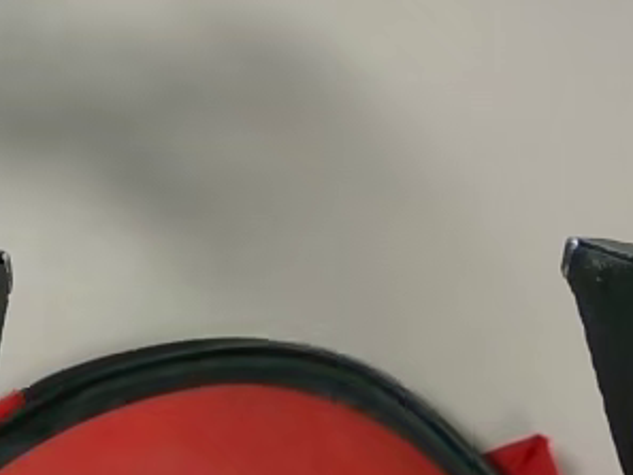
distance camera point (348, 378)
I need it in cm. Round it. Roughly 24cm.
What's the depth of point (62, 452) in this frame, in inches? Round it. 8in, roughly.
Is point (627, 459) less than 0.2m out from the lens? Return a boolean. True
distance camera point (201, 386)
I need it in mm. It's about 231mm away.
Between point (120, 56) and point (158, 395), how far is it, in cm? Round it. About 16cm, straight-line.
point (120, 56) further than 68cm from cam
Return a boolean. False
